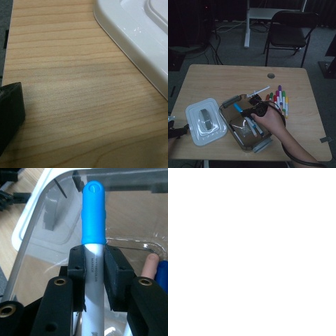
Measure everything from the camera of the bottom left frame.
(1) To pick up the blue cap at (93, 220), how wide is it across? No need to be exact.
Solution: 18 mm.
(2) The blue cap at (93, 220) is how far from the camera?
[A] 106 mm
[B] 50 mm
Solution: A
